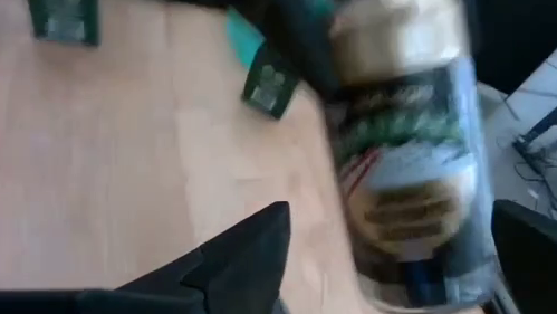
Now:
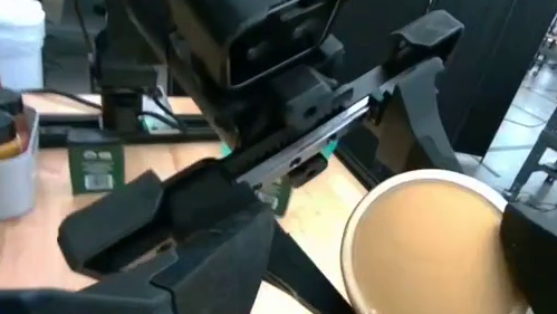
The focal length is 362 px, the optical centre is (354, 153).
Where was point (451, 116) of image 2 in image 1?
[491, 45]
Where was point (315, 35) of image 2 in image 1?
out of view
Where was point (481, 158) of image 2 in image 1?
[507, 96]
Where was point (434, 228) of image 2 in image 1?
out of view
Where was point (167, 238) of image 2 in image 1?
out of view
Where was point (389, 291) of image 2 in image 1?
out of view
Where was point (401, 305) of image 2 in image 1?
out of view
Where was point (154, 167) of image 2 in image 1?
[139, 26]
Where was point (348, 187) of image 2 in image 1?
hidden
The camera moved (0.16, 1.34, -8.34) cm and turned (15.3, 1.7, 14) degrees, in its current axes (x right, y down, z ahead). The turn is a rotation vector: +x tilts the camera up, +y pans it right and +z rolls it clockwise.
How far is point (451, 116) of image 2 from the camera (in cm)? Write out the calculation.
Match in image 1: (491, 45)
Lens distortion: small
With the camera's turn undone = (491, 45) rotated by (-15.3, -1.7, -14) degrees = (455, 118)
Shift in x = 455 − 451 = 4 px, too small to triangulate
Depth ≈ 187.8 cm
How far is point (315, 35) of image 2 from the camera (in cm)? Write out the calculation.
Match in image 1: out of view, so can't triangulate
Depth ≈ 13.0 cm
